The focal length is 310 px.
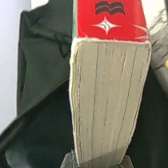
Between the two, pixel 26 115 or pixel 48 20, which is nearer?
pixel 26 115

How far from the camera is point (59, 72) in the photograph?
1.478ft

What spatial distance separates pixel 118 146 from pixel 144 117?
0.642ft

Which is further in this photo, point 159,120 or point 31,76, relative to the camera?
point 31,76

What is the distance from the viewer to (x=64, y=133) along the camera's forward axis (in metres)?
0.327

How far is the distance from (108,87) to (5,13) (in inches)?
32.62

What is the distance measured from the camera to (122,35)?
7.9 centimetres

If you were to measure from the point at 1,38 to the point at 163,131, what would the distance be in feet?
2.171

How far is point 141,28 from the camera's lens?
0.267ft

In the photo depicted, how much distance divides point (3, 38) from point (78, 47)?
2.667 feet

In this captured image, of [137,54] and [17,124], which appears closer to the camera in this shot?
[137,54]

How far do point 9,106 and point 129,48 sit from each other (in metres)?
0.795

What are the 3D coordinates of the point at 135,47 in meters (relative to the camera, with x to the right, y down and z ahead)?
(0.013, -0.009, 0.079)

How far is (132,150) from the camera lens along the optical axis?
290 millimetres

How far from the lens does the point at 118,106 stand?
0.090 m

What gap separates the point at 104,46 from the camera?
78mm

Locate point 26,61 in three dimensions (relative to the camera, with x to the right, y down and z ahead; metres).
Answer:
(-0.092, -0.035, 0.530)

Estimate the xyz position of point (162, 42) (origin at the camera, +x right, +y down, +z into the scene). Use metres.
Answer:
(0.082, -0.044, 0.327)

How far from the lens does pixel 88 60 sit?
80 mm

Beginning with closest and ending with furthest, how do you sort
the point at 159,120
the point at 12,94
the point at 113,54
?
the point at 113,54, the point at 159,120, the point at 12,94

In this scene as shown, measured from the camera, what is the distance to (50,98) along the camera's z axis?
12.87 inches

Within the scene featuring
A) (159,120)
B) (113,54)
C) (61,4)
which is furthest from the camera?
(61,4)

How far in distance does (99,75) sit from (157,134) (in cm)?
21.3
